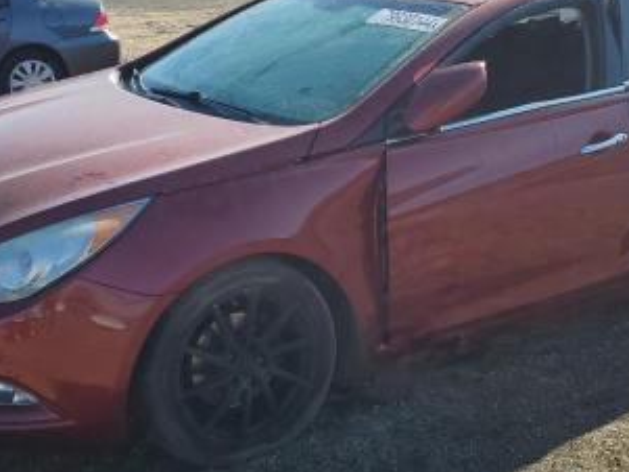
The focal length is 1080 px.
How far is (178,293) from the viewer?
10.9ft

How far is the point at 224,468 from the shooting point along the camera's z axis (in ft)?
11.6

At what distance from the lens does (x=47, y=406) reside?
3270mm

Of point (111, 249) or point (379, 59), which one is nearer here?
point (111, 249)

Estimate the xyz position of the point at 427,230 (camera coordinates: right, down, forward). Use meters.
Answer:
(0.40, -0.02, 3.82)

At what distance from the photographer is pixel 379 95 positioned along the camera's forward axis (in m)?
3.80

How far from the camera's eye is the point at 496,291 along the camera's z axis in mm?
4055

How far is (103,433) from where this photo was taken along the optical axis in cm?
336

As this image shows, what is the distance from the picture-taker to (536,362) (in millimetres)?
4348

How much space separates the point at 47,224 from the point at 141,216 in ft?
0.93

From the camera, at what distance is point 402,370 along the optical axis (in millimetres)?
4284

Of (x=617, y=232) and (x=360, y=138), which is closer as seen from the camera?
(x=360, y=138)

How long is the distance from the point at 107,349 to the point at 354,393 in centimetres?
115

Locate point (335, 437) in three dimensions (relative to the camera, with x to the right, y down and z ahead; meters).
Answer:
(0.07, 0.70, 3.75)

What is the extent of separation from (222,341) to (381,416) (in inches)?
29.5

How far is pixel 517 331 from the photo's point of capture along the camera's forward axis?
15.3 ft

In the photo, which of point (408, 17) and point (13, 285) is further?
point (408, 17)

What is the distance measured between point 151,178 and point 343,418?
3.80 ft

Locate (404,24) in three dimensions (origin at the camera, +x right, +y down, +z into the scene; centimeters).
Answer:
(35, -82, 416)

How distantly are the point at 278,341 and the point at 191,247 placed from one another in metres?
0.51

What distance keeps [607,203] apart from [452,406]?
3.45 ft
